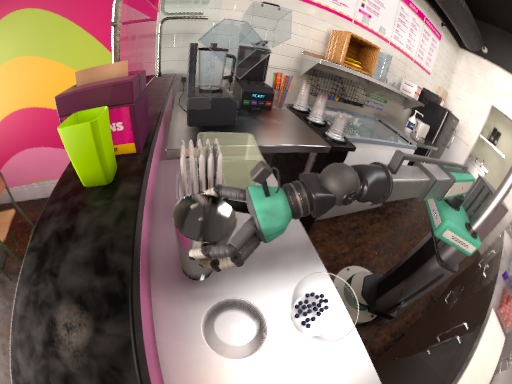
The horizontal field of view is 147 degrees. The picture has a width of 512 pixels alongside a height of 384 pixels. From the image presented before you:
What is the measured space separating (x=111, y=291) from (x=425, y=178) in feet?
2.070

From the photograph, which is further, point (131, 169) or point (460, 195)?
point (460, 195)

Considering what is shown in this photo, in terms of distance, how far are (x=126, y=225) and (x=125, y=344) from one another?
0.174 m

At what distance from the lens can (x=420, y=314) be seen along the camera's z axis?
42.59 inches

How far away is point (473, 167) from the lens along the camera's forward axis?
7.695 feet

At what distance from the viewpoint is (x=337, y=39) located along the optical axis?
1.191 metres

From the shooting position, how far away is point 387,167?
0.317 m

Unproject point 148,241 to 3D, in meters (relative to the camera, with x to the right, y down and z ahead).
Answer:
(-0.265, 0.122, 0.432)

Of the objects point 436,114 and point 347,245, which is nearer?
point 347,245

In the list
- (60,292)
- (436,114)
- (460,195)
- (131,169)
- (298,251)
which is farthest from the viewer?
(436,114)

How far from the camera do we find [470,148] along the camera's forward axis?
1.831 metres

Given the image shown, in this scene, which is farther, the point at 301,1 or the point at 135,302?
the point at 301,1

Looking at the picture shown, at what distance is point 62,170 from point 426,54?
4.506 metres

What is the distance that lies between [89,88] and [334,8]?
73.72 inches

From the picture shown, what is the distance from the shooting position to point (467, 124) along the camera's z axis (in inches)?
71.00

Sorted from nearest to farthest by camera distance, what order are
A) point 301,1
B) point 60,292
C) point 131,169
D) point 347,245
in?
point 60,292
point 131,169
point 301,1
point 347,245

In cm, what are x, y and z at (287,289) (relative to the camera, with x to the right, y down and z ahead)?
(7.2, 22.3, 41.5)

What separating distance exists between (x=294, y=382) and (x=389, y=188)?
1.362 ft

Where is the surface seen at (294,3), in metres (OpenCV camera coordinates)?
(0.298, -1.457, 1.030)

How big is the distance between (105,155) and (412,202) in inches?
129.64

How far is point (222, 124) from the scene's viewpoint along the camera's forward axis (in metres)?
0.891

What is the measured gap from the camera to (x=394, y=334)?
38.54 inches

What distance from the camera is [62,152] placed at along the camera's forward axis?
3.930 feet
